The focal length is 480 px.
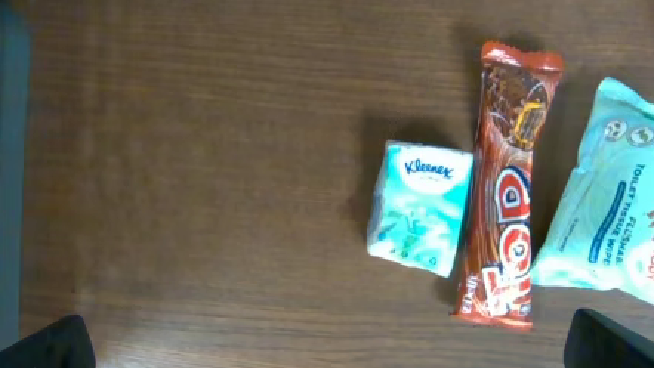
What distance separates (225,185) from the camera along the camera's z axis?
33.6 centimetres

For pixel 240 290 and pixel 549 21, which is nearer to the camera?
pixel 549 21

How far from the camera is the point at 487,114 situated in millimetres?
292

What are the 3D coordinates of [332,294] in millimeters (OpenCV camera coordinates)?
(4, 76, 331)

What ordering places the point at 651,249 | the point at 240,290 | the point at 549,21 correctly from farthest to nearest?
1. the point at 240,290
2. the point at 549,21
3. the point at 651,249

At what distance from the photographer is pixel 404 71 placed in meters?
0.316

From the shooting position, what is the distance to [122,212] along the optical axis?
1.138 feet

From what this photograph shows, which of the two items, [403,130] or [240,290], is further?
[240,290]

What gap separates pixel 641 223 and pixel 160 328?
1.025 ft

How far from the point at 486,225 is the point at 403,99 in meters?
0.097

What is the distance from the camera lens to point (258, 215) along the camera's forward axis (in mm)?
334

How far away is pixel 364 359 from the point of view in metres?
0.331

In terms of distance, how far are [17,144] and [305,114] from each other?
0.208 meters

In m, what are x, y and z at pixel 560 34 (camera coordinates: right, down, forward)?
(0.149, -0.096, 0.302)

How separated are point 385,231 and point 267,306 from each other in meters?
0.104

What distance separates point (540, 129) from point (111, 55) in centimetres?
29.3

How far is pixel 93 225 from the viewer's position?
35.0 centimetres

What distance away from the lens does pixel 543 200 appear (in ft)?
1.016

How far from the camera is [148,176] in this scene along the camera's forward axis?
0.343m

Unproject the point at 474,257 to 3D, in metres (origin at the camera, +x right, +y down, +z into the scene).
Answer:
(0.091, 0.046, 0.298)

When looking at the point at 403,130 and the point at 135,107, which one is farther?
the point at 135,107

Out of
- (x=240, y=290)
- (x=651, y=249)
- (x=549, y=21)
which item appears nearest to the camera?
(x=651, y=249)

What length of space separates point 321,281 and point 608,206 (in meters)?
0.182
